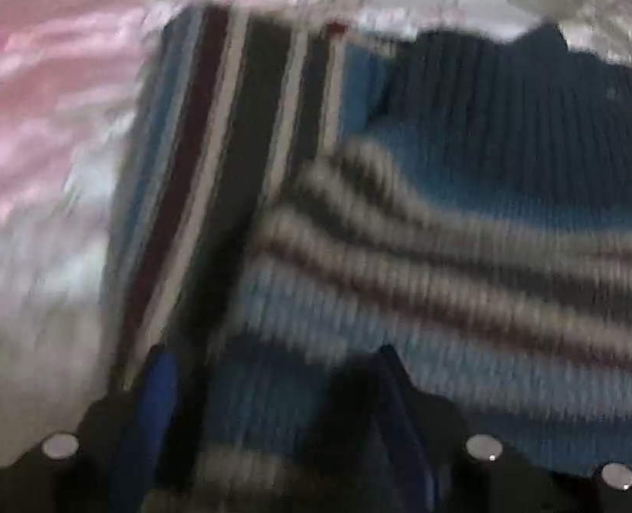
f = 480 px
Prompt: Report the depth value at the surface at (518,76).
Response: Maybe 203 mm.

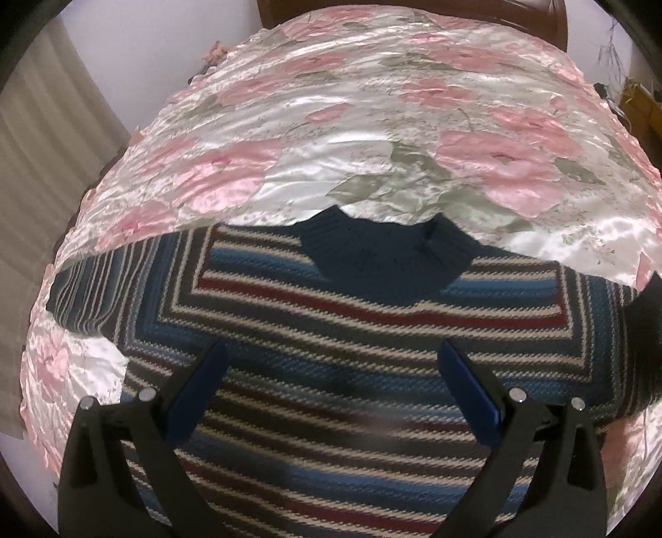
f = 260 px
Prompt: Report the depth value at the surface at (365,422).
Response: Maybe 179 mm.

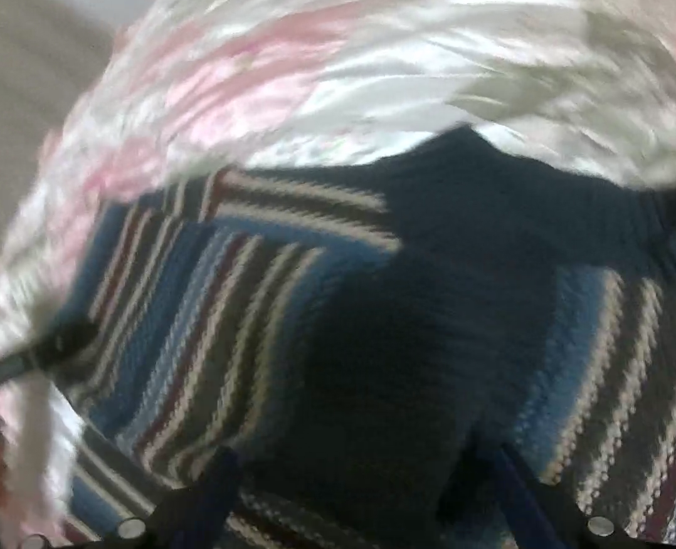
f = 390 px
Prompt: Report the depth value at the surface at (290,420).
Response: Maybe 163 mm.

